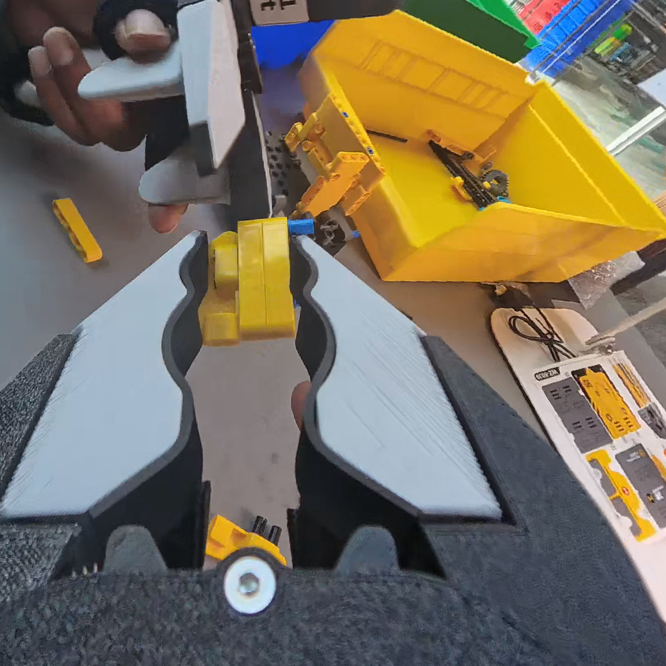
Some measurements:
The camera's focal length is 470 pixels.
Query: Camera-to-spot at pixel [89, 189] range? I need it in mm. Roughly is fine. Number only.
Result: 235
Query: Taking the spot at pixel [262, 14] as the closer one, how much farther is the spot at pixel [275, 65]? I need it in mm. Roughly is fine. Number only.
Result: 190
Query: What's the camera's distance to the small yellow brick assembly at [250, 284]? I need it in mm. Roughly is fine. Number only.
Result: 137
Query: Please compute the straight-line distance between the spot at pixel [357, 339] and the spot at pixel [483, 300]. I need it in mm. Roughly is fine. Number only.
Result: 352
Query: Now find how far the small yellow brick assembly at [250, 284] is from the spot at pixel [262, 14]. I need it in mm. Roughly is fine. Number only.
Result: 182
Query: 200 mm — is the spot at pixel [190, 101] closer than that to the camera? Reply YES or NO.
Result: YES
